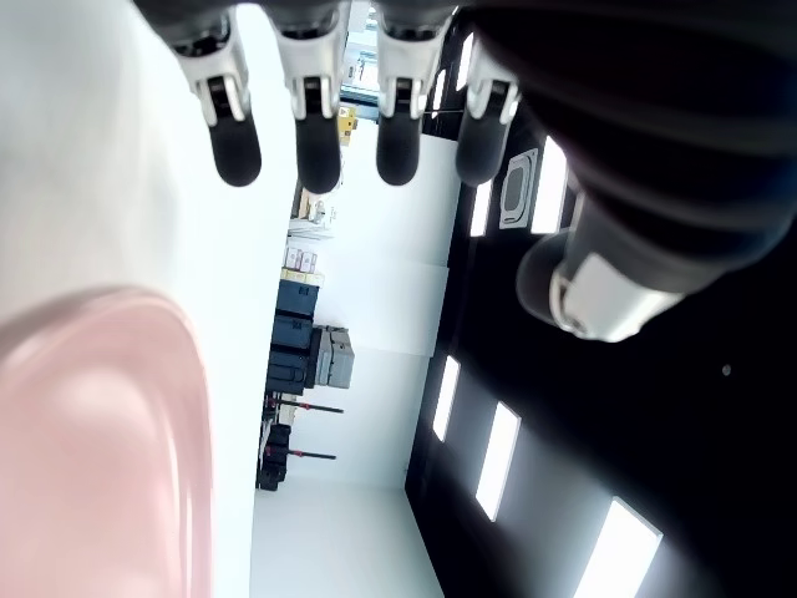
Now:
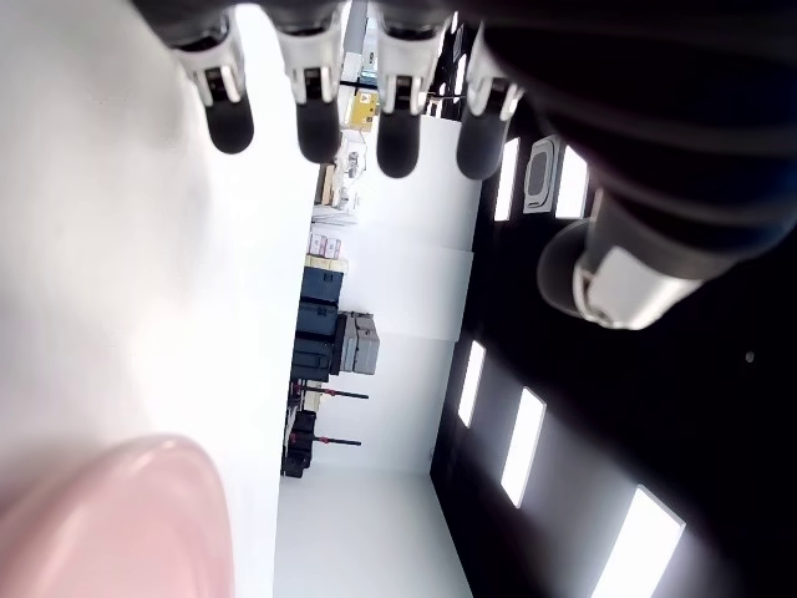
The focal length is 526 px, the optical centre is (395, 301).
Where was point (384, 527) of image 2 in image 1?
[359, 540]
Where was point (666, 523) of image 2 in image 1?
[643, 534]
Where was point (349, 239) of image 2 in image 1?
[325, 253]
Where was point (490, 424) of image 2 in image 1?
[464, 438]
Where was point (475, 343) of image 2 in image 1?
[449, 358]
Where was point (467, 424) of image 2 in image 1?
[442, 438]
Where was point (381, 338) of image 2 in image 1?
[356, 352]
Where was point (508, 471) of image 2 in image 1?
[483, 485]
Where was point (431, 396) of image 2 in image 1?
[406, 411]
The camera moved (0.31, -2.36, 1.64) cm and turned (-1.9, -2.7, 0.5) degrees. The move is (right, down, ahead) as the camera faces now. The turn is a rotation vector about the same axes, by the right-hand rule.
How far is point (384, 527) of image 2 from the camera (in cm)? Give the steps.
Match in image 1: (359, 540)
Lens distortion: too large to triangulate
Depth ≈ 387.1 cm
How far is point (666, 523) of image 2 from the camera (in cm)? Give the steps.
Match in image 1: (643, 534)
Lens distortion: too large to triangulate
Depth ≈ 202.5 cm
